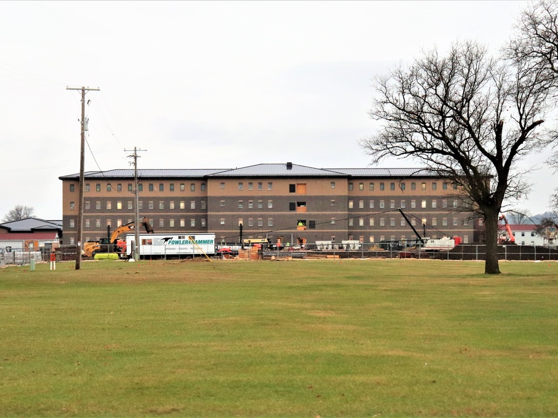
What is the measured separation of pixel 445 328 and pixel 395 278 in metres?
23.0

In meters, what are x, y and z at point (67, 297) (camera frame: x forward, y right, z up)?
(26.91, -8.24, -3.45)

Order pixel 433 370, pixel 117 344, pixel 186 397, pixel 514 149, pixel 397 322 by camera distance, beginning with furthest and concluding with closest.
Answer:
pixel 514 149
pixel 397 322
pixel 117 344
pixel 433 370
pixel 186 397

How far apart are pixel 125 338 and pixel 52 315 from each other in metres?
5.64

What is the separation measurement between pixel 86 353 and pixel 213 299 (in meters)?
11.8

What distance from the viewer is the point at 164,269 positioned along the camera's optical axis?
4968cm

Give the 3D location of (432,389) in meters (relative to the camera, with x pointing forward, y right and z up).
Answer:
(10.62, 2.37, -2.78)

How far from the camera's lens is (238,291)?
3005cm

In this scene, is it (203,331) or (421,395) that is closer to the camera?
(421,395)

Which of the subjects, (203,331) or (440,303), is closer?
(203,331)

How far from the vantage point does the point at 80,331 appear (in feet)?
55.3

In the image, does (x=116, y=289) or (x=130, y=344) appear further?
(x=116, y=289)

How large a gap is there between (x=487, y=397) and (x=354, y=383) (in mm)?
2051

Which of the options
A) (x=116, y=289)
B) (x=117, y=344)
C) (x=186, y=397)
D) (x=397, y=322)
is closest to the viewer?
(x=186, y=397)

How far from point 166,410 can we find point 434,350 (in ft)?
21.9

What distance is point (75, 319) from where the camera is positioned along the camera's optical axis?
19482mm

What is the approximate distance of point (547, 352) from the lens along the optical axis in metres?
14.0

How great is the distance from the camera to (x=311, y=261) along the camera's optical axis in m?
75.0

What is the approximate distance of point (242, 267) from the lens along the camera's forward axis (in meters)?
56.4

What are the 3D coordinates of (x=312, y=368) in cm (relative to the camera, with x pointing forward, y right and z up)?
(1222, 59, -282)

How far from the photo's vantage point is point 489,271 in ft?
147

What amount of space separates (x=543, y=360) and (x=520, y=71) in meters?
28.3

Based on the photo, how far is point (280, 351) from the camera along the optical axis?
547 inches
